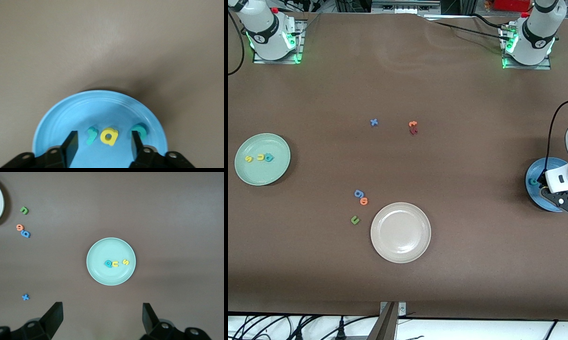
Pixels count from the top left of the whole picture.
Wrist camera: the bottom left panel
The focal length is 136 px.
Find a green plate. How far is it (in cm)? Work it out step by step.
Pixel: (101, 273)
Endpoints: (86, 261), (135, 261)
Apparent span = 135 − 86 = 49 px
Actual span ≈ 19.9 cm
Distance from the camera = focal length × actual span ÷ apparent span = 136 × 19.9 ÷ 49 = 55.2 cm
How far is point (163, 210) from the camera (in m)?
0.530
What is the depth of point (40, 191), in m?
0.521
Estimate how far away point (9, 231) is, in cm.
55.0
